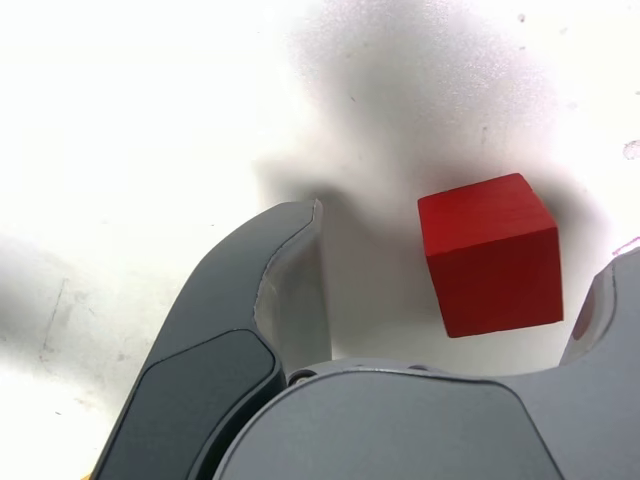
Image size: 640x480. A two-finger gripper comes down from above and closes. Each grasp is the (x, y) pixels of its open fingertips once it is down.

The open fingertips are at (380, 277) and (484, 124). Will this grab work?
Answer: No

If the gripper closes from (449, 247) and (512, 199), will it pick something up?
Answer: No

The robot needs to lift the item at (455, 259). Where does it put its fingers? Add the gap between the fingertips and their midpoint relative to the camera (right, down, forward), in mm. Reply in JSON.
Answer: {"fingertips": [[405, 257], [567, 224]], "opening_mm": 60, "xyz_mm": [65, 0, 152]}

